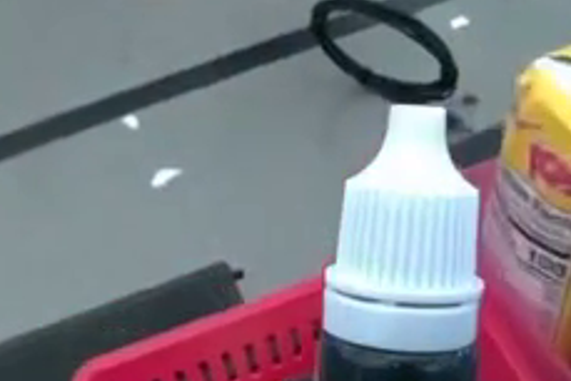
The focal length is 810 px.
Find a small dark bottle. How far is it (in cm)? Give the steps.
Position in the image: (397, 359)
Edge pixels: (325, 323), (474, 334)
Size in pixels = sqrt((474 - 325)^2 + (334 - 323)^2) = 149 px
True size: about 1.5 cm
Distance from the camera = focal length * true size / size in pixels = 810 * 1.5 / 149 = 8.2 cm
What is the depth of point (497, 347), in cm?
21.2
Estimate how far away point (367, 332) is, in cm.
8.2
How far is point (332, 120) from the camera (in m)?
1.500
